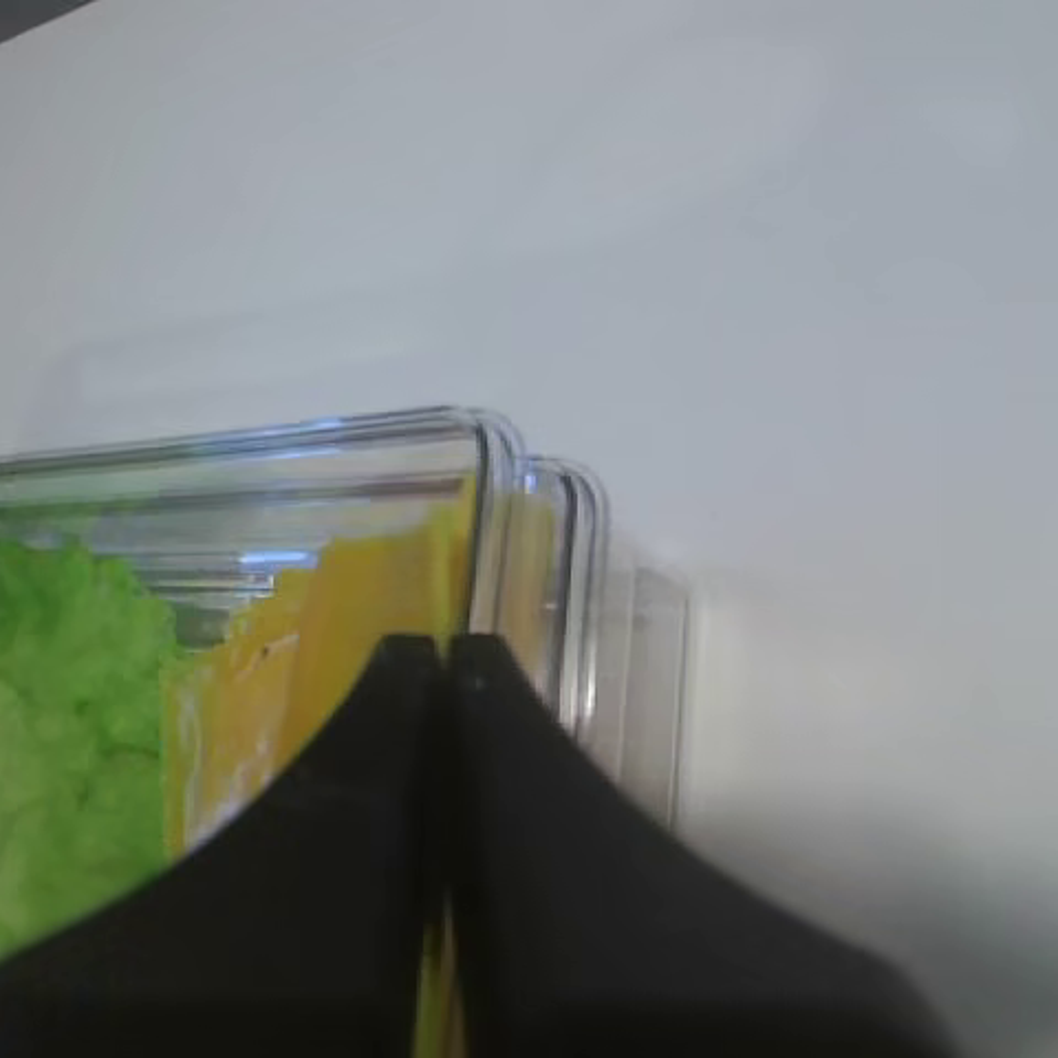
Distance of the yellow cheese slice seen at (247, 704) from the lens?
0.199 metres
